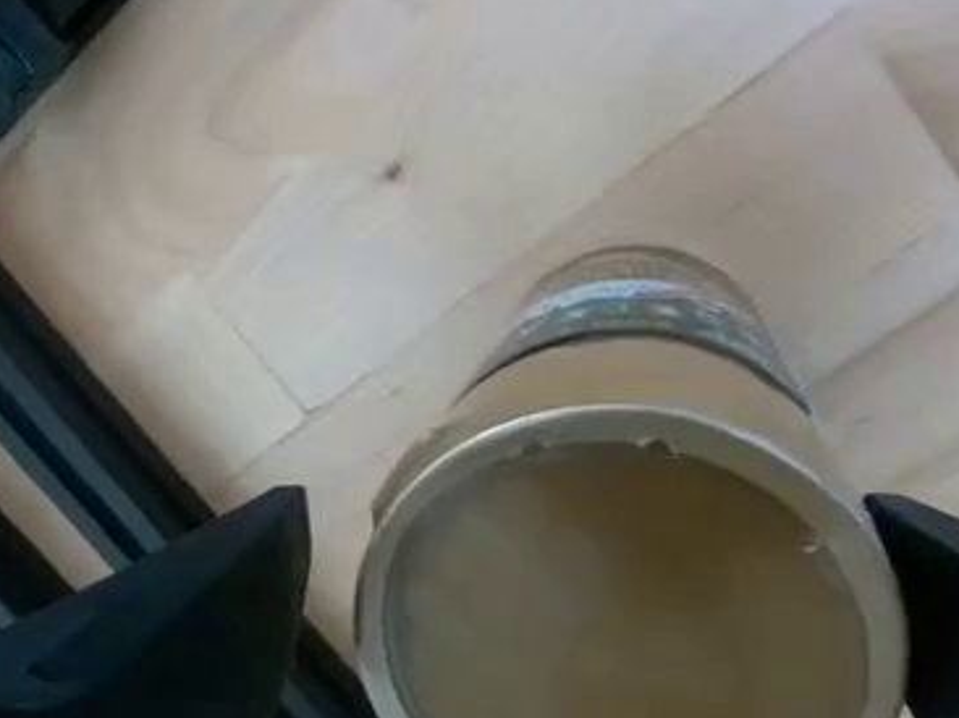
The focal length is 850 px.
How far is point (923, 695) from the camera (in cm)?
9.0
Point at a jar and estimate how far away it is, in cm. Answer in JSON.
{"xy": [632, 590], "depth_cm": 8.8}
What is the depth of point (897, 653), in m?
0.084
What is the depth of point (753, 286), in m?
0.183
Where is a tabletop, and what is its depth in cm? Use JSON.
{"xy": [423, 142], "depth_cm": 18.6}
